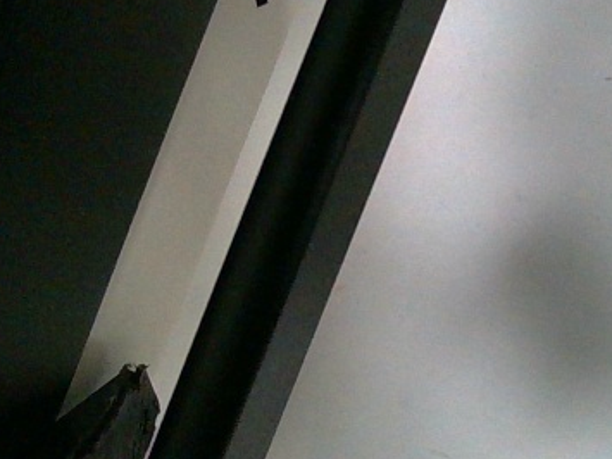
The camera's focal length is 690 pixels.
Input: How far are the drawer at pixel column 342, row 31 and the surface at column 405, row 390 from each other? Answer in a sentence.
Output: I get 16.2 centimetres.
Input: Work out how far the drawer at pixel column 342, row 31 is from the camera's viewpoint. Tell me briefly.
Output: Approximately 8.2 centimetres.
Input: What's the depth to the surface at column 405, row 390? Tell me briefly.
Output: 22.2 centimetres or so.
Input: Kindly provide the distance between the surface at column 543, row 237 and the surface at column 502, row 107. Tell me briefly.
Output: Close to 4.4 centimetres.
